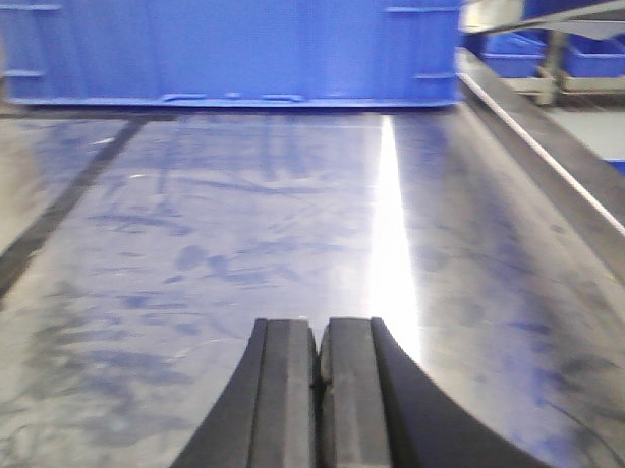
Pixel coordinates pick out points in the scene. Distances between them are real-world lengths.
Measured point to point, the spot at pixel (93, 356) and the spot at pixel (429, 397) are 17cm apart.
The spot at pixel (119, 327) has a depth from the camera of 23cm.
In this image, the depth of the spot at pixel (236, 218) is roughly 30cm.
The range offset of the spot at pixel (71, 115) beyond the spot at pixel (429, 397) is 37cm.
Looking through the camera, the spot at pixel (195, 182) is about 35cm away.
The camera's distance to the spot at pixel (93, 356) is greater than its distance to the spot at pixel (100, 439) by 3cm.
